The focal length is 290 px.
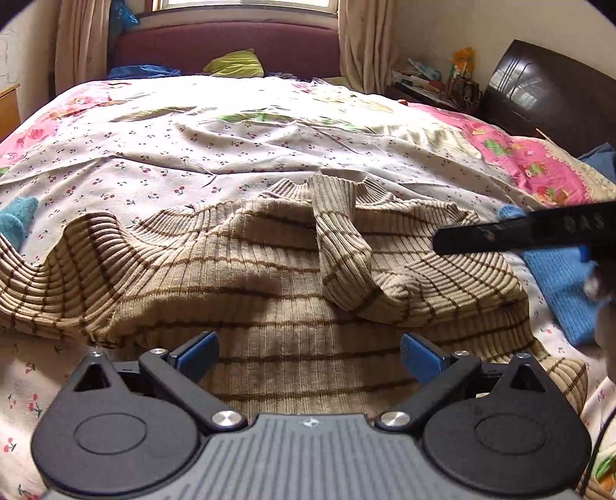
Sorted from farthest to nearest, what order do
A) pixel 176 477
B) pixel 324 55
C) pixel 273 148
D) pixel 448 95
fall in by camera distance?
1. pixel 324 55
2. pixel 448 95
3. pixel 273 148
4. pixel 176 477

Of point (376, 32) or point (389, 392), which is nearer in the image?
point (389, 392)

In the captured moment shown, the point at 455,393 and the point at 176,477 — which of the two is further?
the point at 455,393

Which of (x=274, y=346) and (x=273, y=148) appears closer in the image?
(x=274, y=346)

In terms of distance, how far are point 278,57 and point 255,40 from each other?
0.673 ft

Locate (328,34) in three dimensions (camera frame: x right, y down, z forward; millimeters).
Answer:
(127, -1628, 1515)

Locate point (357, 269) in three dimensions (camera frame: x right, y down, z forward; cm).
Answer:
(3.2, 0.2, 19.3)

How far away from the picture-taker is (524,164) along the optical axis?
0.65m

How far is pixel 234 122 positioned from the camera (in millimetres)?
473

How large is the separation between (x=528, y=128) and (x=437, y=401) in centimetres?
138.4

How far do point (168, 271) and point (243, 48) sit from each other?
2.01m

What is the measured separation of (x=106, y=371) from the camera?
0.228 feet

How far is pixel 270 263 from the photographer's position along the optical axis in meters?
0.23

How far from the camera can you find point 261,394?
0.564 feet

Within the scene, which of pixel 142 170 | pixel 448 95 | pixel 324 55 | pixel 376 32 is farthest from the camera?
pixel 324 55

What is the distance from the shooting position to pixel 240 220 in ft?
0.78

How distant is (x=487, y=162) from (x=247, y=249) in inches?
27.87

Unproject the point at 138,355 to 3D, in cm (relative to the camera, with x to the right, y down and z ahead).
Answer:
(-11.7, 6.0, 16.4)

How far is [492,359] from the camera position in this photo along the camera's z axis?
0.21m

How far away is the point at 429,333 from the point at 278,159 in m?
0.30

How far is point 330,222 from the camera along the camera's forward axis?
0.23 metres

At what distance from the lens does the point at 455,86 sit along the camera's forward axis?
119.8cm

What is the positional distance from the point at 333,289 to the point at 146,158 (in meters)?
0.32
